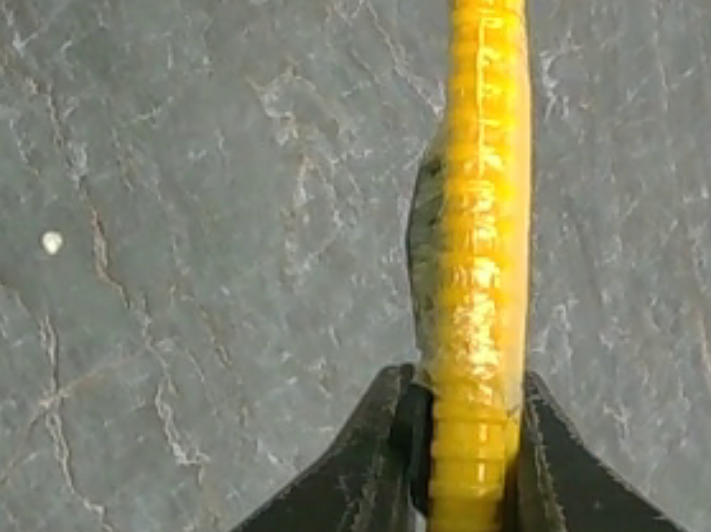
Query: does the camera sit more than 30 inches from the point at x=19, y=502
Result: no
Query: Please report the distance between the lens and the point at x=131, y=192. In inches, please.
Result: Somewhere near 14.2 inches.
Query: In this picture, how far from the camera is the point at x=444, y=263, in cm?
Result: Maybe 10.7 centimetres.
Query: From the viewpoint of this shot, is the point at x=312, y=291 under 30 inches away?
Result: yes
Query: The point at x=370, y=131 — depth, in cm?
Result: It's about 42.2 centimetres away.
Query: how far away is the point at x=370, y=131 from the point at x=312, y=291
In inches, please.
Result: I'd say 2.8 inches.
